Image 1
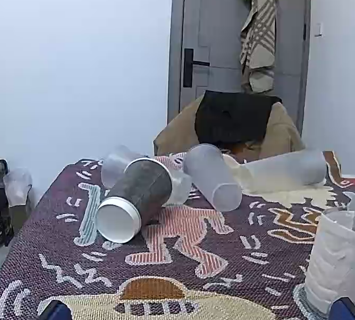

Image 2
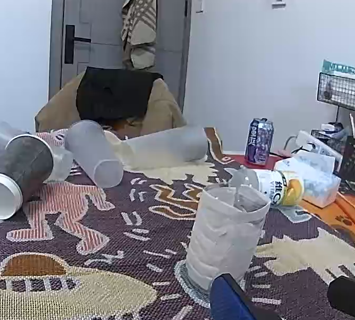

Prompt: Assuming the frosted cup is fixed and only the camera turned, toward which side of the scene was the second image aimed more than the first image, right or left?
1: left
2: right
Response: 2: right

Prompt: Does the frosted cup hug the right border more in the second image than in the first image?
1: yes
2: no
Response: 2: no

